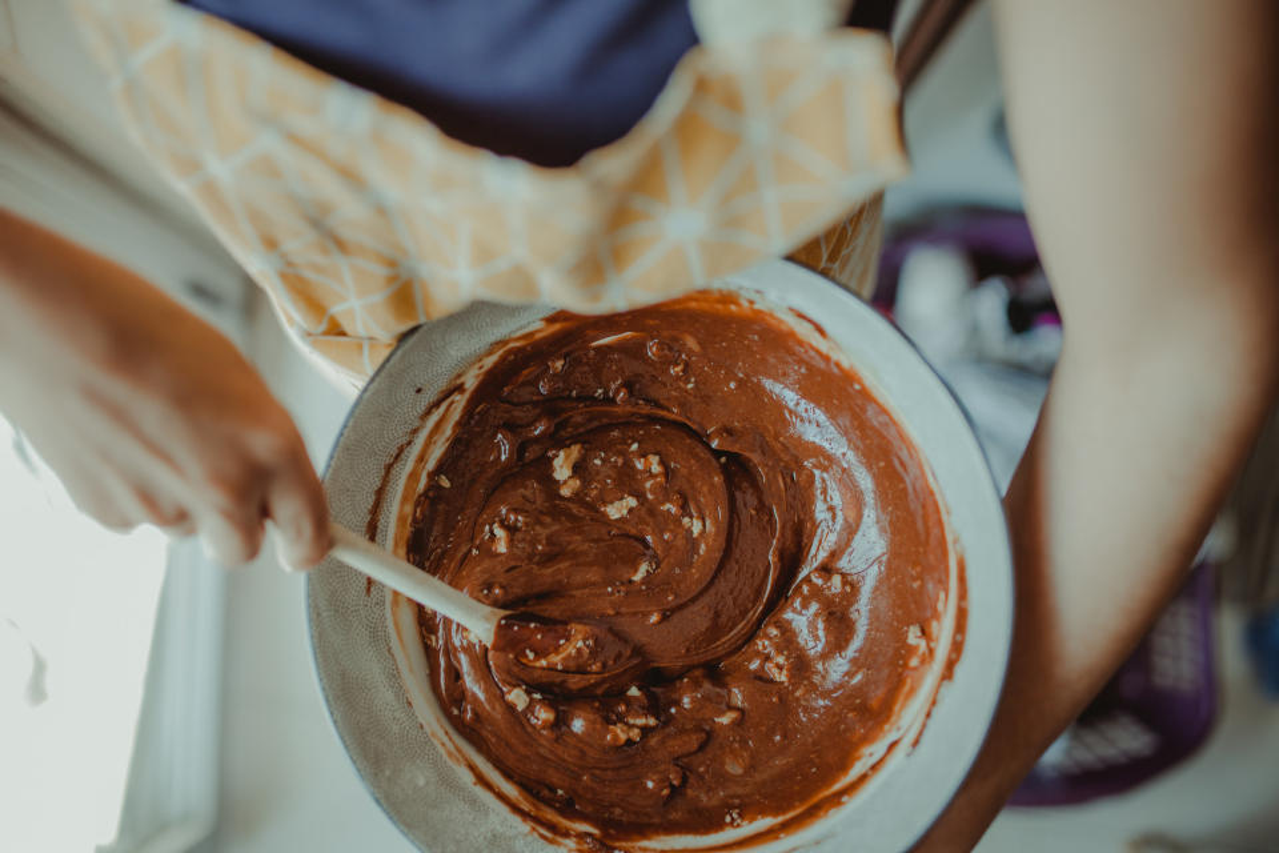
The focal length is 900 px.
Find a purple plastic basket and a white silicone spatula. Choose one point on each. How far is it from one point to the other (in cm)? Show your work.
Purple plastic basket: pixel (1162, 660), depth ≈ 67.4 cm
White silicone spatula: pixel (416, 583), depth ≈ 33.7 cm
Difference in the image plane ≈ 49.2 cm
Depth difference = 67.4 - 33.7 = 33.7 cm
Total distance = √(difference in the image plane² + depth difference²) = √(49.2² + 33.7²) = 59.6 cm
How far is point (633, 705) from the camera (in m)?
0.39
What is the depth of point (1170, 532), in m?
0.35
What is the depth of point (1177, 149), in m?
0.31
